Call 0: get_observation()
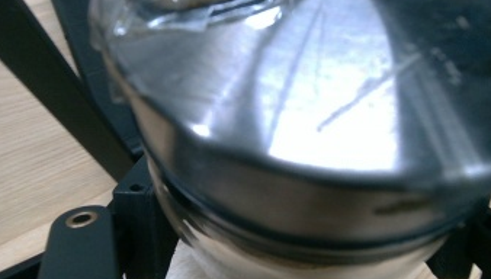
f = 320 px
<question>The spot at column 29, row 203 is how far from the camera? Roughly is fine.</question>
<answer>130 millimeters</answer>
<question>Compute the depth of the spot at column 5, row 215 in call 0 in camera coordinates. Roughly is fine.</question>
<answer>127 millimeters</answer>
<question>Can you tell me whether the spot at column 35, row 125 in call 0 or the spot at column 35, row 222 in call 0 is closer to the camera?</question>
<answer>the spot at column 35, row 222 in call 0</answer>
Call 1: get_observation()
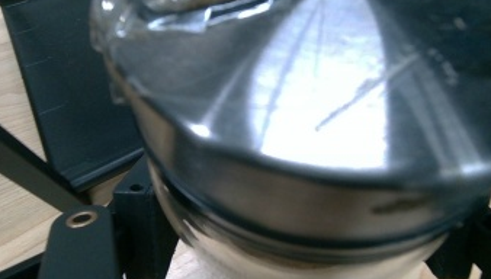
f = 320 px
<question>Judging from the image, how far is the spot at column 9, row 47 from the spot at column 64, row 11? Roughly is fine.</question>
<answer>47 millimeters</answer>
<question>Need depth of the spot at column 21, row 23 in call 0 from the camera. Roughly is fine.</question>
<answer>60 millimeters</answer>
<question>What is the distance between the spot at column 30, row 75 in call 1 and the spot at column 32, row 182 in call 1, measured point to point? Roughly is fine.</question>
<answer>111 millimeters</answer>
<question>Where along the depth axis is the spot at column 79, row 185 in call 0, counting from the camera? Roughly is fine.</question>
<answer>135 millimeters</answer>
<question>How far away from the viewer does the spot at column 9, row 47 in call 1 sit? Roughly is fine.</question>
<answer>229 millimeters</answer>
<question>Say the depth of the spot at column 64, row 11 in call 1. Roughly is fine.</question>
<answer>235 millimeters</answer>
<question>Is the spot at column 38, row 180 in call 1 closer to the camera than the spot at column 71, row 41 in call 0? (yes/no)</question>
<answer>yes</answer>
